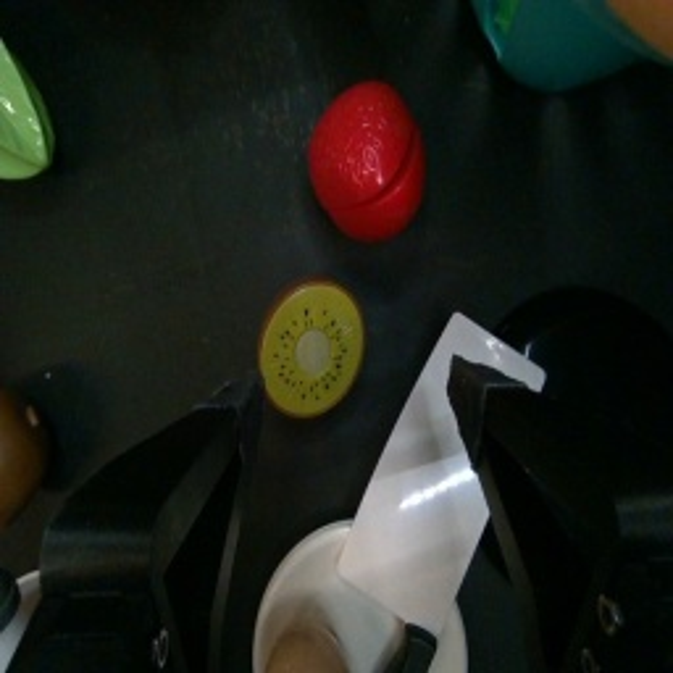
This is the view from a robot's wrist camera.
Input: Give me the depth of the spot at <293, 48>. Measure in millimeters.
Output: 241
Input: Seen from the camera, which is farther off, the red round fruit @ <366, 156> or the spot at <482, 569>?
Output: spot at <482, 569>
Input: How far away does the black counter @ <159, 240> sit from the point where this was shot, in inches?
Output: 9.5
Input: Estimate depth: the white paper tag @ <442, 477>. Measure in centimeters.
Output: 21.8
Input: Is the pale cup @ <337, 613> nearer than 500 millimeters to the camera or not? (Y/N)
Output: Y
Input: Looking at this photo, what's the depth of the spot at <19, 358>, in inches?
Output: 9.5
